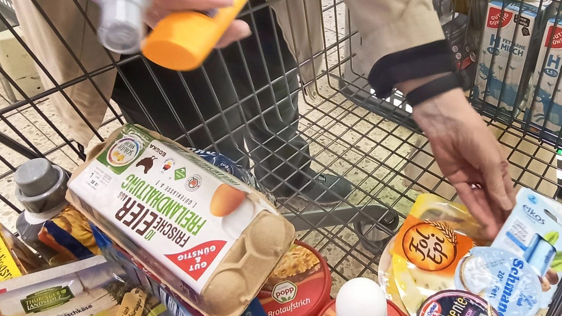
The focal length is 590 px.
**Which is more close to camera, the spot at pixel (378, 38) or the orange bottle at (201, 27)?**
Should be the orange bottle at (201, 27).

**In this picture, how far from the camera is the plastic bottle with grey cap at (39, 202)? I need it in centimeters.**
I'd estimate 62.6 cm.

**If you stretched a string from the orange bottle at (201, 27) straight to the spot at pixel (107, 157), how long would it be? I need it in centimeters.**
Roughly 24.0 cm.

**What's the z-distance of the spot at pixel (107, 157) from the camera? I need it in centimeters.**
It's about 63.5 cm away.

